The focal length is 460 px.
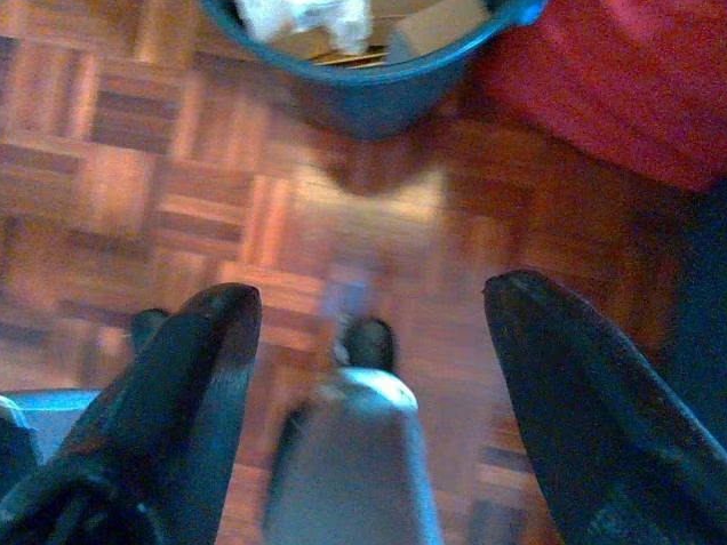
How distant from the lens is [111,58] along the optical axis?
2.102 ft

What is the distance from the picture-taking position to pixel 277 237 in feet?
2.093

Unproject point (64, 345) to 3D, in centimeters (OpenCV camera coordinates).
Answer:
(-41.9, 10.3, 65.0)

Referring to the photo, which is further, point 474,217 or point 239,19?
point 474,217

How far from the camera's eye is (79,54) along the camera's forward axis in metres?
0.643

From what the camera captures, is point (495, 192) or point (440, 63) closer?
point (440, 63)

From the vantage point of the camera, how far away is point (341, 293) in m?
0.635

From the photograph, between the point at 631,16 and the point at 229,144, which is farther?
the point at 229,144

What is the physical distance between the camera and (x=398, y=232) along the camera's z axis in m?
0.628

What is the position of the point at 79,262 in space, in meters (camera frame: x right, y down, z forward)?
(-0.398, -0.015, 0.648)

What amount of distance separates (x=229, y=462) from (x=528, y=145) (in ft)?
2.046

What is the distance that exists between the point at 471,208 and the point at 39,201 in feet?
1.974

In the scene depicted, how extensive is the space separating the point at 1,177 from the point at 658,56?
80.1cm

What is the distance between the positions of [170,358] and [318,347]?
0.580 m

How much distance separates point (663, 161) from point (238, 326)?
60.3cm

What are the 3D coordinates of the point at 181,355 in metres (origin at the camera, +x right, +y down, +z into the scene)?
(-0.026, 0.012, 0.067)

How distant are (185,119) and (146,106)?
2.29 inches

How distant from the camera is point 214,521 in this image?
0.070 metres

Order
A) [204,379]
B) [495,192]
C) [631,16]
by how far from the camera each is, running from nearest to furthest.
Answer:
[204,379] → [631,16] → [495,192]

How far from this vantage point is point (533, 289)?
8.4cm

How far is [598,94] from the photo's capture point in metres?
0.449

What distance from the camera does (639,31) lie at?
357 mm

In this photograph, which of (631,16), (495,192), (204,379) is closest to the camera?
(204,379)
